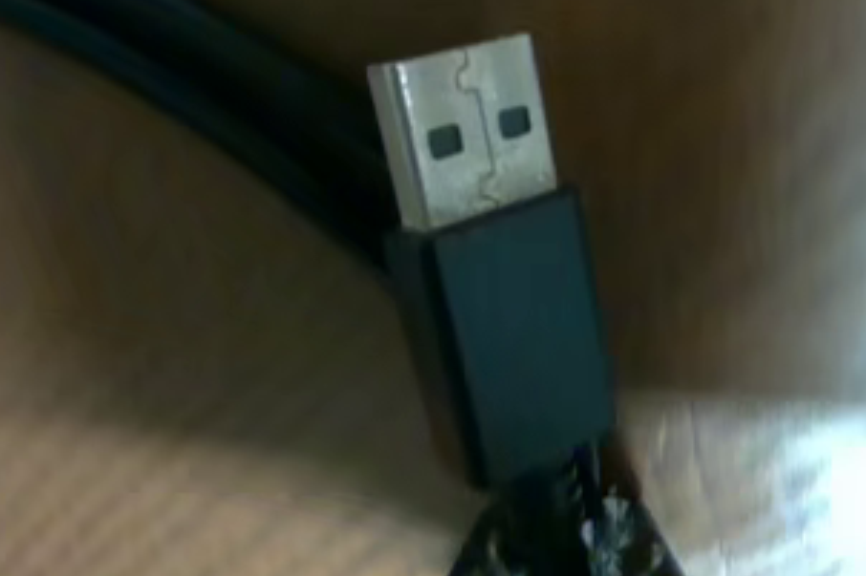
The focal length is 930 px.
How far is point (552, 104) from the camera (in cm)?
7.8
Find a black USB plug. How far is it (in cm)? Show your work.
Position in the image: (488, 265)
Edges: (438, 57), (541, 468)
Size in the image = sqrt((541 - 438)**2 + (468 - 57)**2) = 424 px
Actual size ~ 3.4 cm
Depth = focal length * actual size / size in the image = 930 * 3.4 / 424 = 7.5 cm
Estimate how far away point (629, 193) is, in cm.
8.0
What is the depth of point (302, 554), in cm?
10.3
